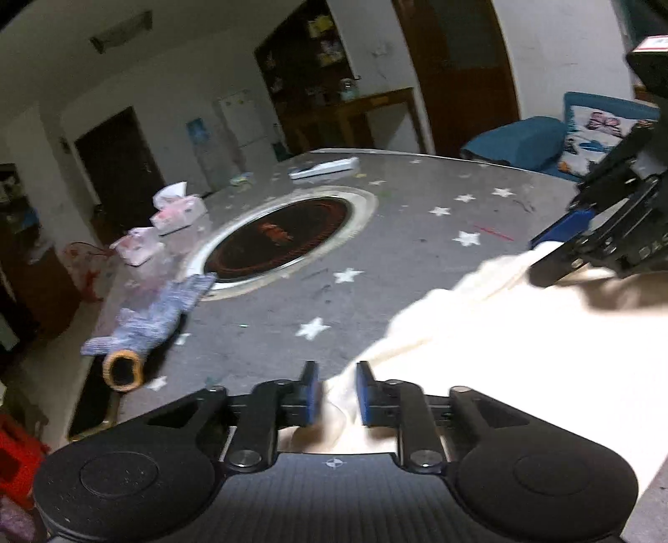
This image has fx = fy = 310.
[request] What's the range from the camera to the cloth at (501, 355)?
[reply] Along the camera's viewing axis, the cloth at (501, 355) is 6.4 inches out.
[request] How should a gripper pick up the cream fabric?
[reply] Pinch a raised fold of it and lift slowly so it doesn't drag other things along.
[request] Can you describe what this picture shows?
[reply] Black gripper jaws are at a grey table patterned with white stars, which holds a cream cloth, a blue-grey glove and pink tissue packs, with a blue armchair and wooden doors in the room behind.
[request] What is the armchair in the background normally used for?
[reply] It is normally used for sitting and resting.
